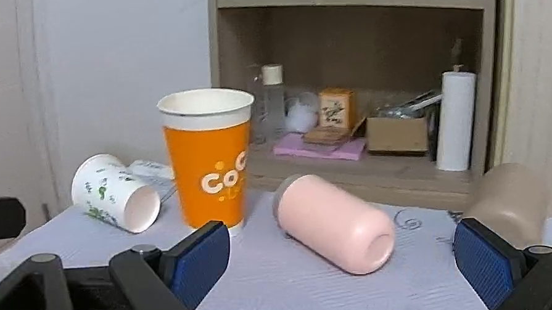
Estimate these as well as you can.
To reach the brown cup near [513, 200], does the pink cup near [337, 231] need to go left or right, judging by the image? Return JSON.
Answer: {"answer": "right"}
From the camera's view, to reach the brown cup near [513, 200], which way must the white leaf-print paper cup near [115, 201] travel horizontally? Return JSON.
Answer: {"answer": "right"}
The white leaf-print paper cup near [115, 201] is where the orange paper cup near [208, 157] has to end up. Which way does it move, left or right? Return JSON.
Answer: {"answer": "left"}
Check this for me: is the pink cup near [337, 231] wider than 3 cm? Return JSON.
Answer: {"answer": true}
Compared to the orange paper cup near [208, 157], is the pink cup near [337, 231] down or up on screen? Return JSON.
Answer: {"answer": "down"}
